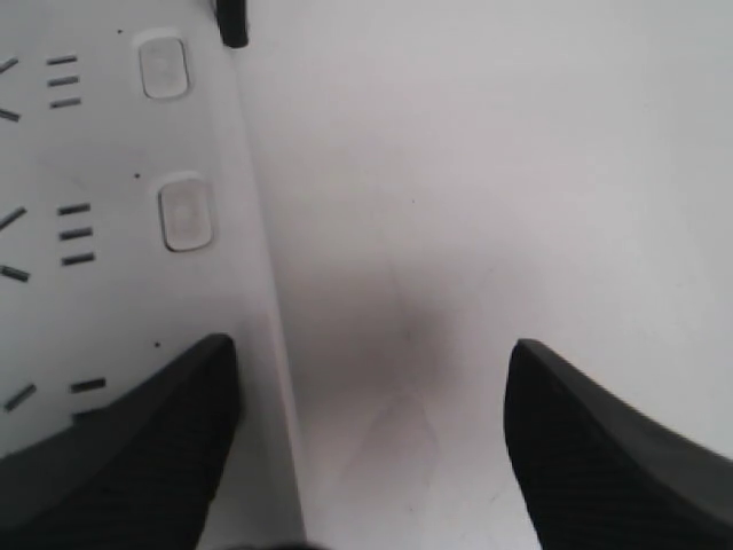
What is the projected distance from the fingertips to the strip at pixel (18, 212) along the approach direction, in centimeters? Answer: Approx. 2.2 cm.
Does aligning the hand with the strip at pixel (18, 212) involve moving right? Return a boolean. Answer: False
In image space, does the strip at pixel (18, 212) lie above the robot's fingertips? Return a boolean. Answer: True.
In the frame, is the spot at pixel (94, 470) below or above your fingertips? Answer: Below.
